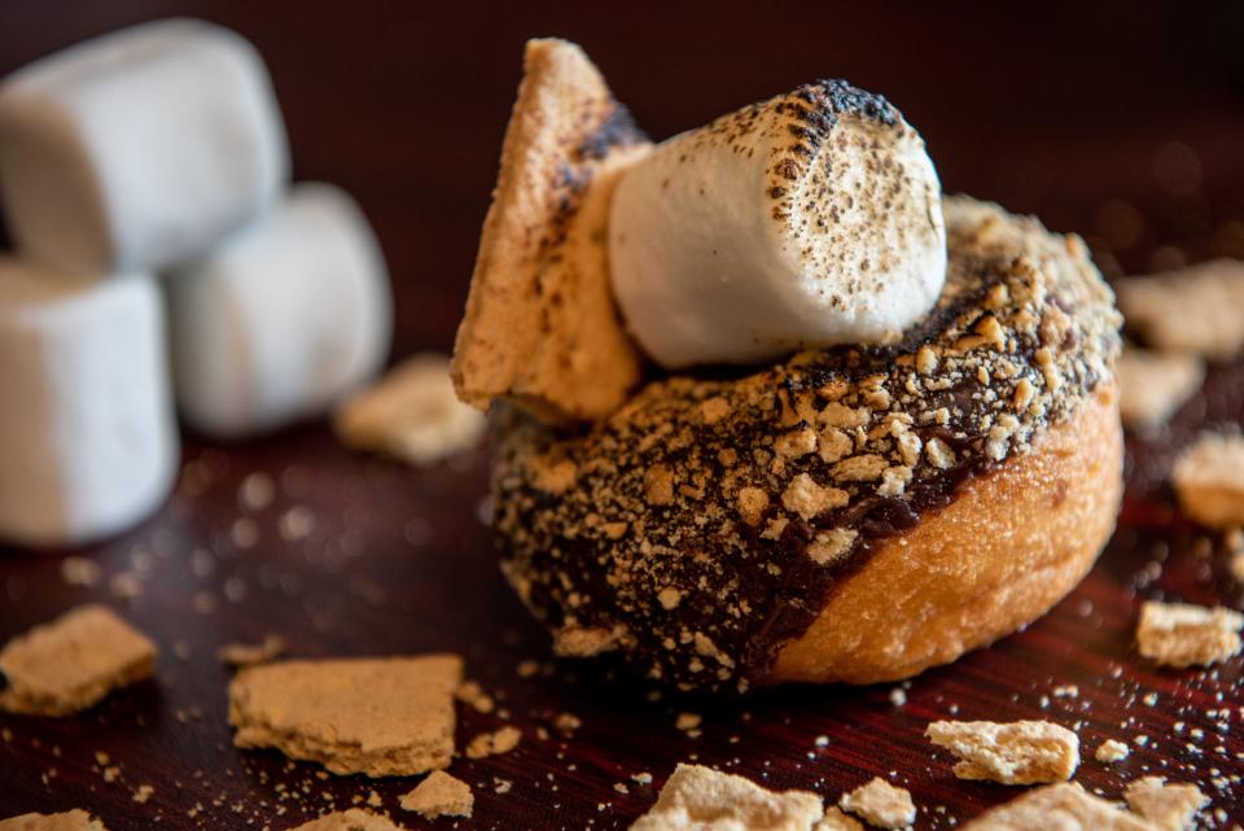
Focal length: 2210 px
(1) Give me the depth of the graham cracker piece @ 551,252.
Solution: Approximately 24.5 cm
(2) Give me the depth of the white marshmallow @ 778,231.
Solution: Approximately 22.6 cm
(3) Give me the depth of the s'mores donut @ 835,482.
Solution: Approximately 23.1 cm
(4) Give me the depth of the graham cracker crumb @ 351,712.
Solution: Approximately 24.4 cm
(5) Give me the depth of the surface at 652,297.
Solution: Approximately 24.2 cm
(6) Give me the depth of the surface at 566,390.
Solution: Approximately 24.8 cm
